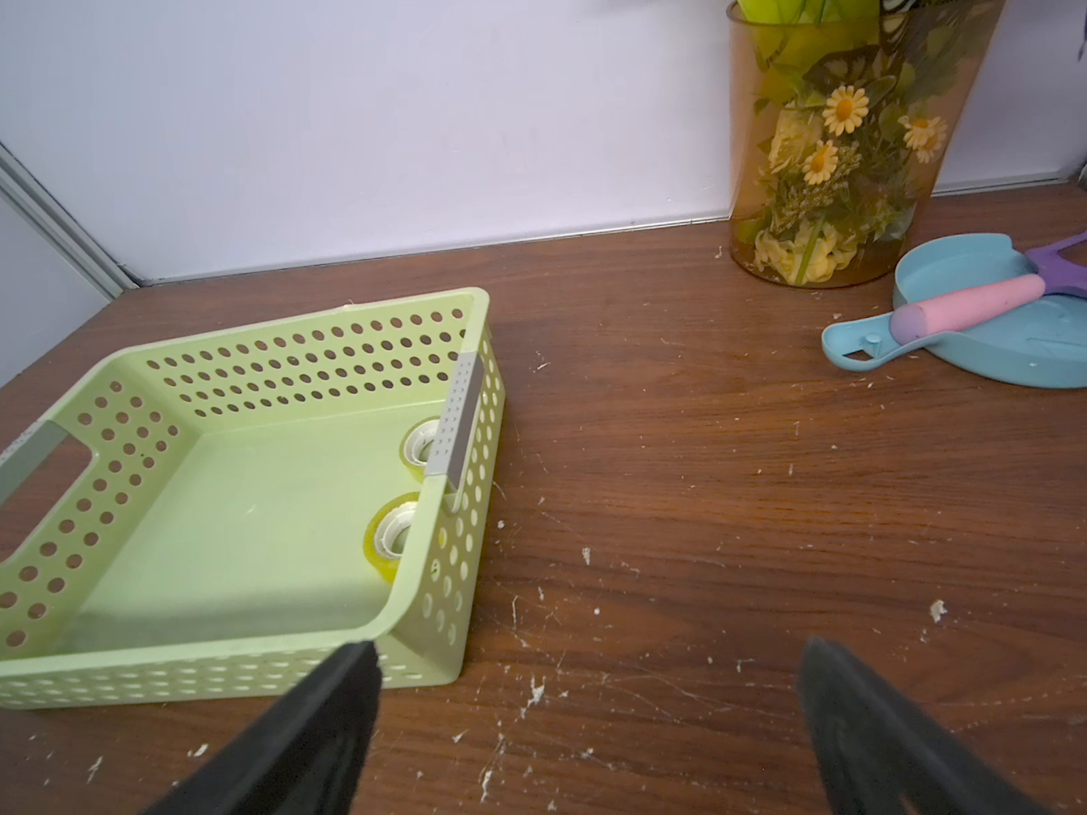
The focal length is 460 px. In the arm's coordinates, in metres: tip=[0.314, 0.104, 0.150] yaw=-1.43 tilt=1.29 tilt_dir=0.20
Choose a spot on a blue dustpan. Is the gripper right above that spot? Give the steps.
Blue dustpan: pixel (1068, 341)
Where the gripper would land: (654, 803)
Gap right in the image ≈ 0.286 m
Gap up in the image ≈ 0.206 m
Image right, in the arm's axes = (cos(yaw), sin(yaw)) = (cos(-1.43), sin(-1.43)) = (0.140, -0.990)
Image up, in the arm's axes = (-sin(yaw), cos(yaw)) = (0.990, 0.140)
Move = gap right · image right + gap up · image up = 0.286 · (0.140, -0.990) + 0.206 · (0.990, 0.140) = (0.244, -0.254) m
Goal = tip + move = (0.314, 0.104) + (0.244, -0.254) = (0.558, -0.150) m
Distance to move = √(0.244² + (-0.254)²) = 0.352 m
Lined up (within 0.02 m)? 0.352 ≥ 0.02, so no
